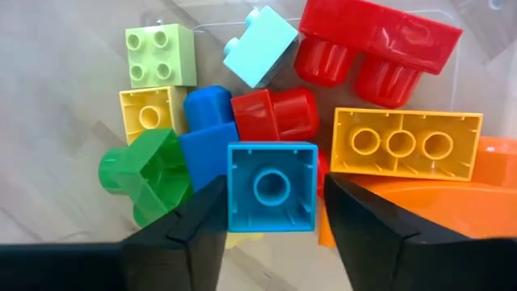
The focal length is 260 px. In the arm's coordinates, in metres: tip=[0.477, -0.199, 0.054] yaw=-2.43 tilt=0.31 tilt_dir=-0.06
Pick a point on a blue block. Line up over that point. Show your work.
Blue block: pixel (271, 166)
Going straight down, the gripper lands at: (282, 190)
Offset right in the picture ~ -0.003 m
Offset up in the picture ~ 0.012 m
Picture right, in the arm's axes = (cos(yaw), sin(yaw)) = (cos(-2.43), sin(-2.43)) = (-0.757, -0.653)
Picture up, in the arm's axes = (-sin(yaw), cos(yaw)) = (0.653, -0.757)
Move = offset right * picture right + offset up * picture up = -0.003 * (-0.757, -0.653) + 0.012 * (0.653, -0.757) = (0.010, -0.007) m
New position = tip + move = (0.477, -0.199) + (0.010, -0.007) = (0.487, -0.206) m
Length of the move = sqrt(0.010**2 + (-0.007)**2) = 0.012 m
Lined up already (within 0.02 m)? 0.012 < 0.02, so yes
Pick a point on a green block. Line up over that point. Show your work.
Green block: pixel (158, 44)
Going straight down, the gripper lands at: (282, 190)
Offset right in the picture ~ -0.072 m
Offset up in the picture ~ 0.067 m
Picture right, in the arm's axes = (cos(yaw), sin(yaw)) = (cos(-2.43), sin(-2.43)) = (-0.757, -0.653)
Picture up, in the arm's axes = (-sin(yaw), cos(yaw)) = (0.653, -0.757)
Move = offset right * picture right + offset up * picture up = -0.072 * (-0.757, -0.653) + 0.067 * (0.653, -0.757) = (0.098, -0.004) m
New position = tip + move = (0.477, -0.199) + (0.098, -0.004) = (0.575, -0.203) m
Length of the move = sqrt(0.098**2 + (-0.004)**2) = 0.098 m
Lined up already (within 0.02 m)? 0.098 >= 0.02, so no
